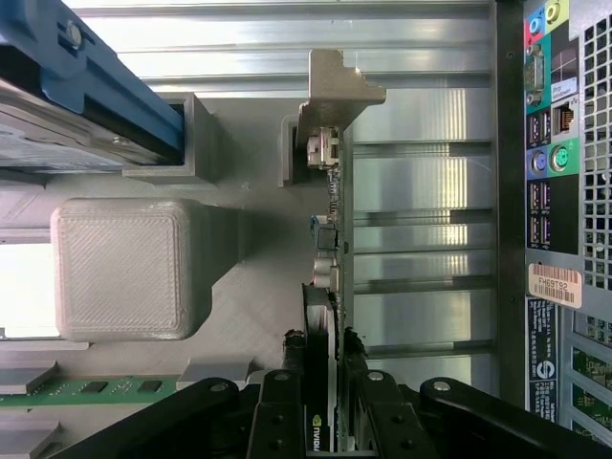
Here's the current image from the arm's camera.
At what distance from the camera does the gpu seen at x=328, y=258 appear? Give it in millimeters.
About 144 mm.

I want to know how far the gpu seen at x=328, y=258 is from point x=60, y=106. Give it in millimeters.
Roughly 96 mm.

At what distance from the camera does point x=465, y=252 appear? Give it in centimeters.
Roughly 22.2 cm from the viewpoint.

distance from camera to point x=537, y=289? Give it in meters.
Around 0.197 m.

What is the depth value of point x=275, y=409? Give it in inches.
The camera is 3.4 in from point x=275, y=409.

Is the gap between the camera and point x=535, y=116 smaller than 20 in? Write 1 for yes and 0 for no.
1

